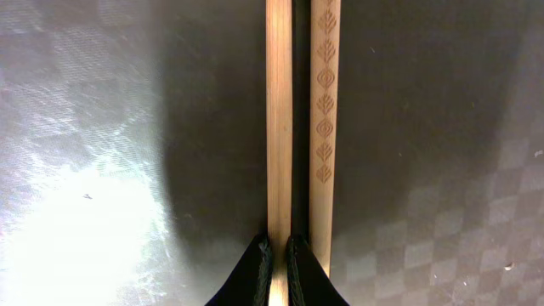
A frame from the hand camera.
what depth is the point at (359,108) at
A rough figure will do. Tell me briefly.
3in or so.
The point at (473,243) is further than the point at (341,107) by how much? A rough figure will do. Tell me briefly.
1in.
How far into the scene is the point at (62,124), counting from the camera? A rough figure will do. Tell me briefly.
3in.
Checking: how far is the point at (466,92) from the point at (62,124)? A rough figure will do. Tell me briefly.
That's roughly 5in.
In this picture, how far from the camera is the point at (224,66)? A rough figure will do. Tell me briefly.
Estimated at 3in.
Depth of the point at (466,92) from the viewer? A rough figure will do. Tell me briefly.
Approximately 4in.
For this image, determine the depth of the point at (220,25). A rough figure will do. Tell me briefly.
Somewhere near 3in.
